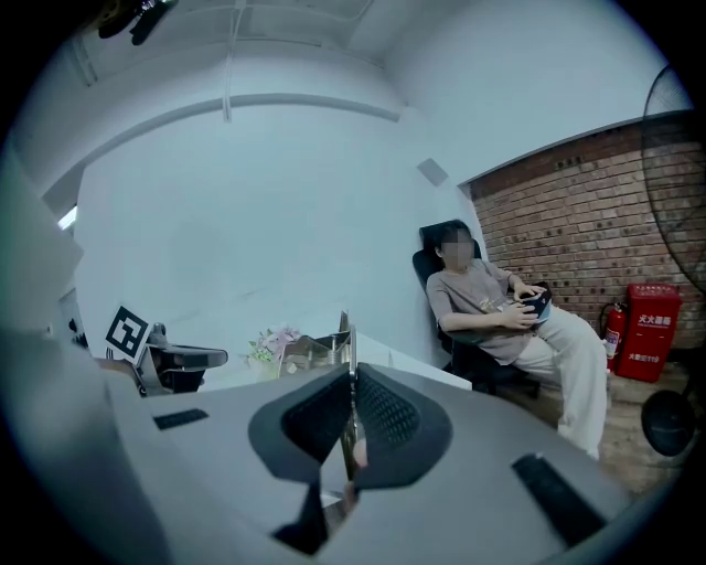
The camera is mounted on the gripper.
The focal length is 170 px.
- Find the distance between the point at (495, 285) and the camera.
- 78.8 cm
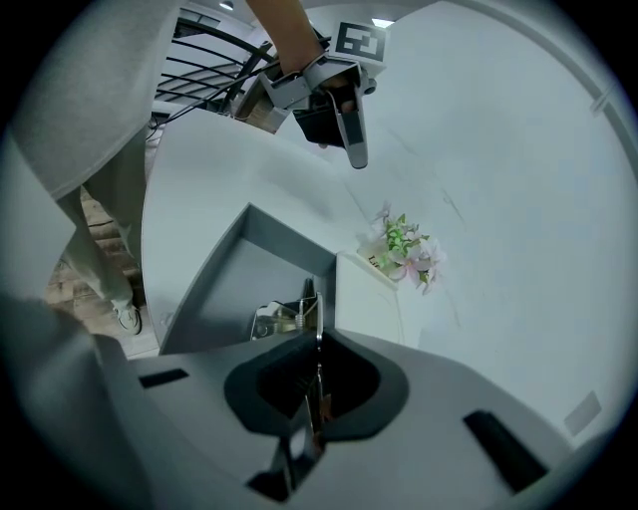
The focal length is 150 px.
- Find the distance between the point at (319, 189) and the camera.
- 41.7 cm
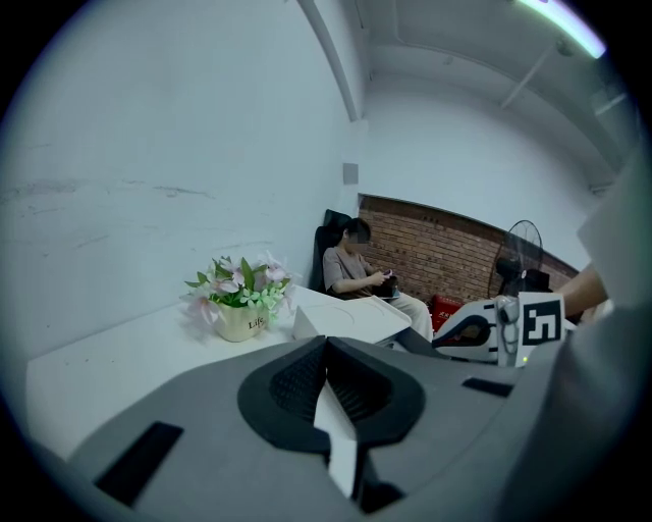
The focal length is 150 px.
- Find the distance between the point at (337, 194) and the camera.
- 142.2 cm
